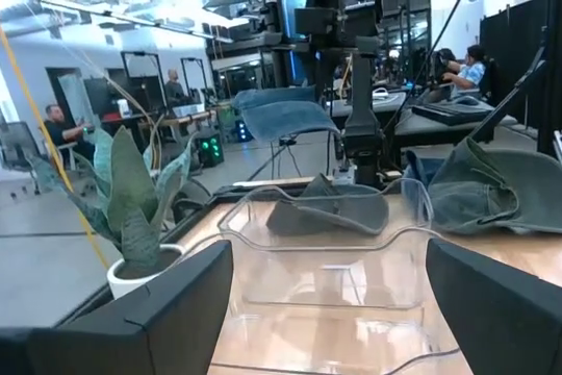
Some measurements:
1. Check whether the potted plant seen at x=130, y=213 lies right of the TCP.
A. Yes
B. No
B
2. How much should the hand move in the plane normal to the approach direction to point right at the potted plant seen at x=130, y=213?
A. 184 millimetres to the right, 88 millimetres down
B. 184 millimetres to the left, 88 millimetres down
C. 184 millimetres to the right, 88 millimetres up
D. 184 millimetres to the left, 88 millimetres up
B
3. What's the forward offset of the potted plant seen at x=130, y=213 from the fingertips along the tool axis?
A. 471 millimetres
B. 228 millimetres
B
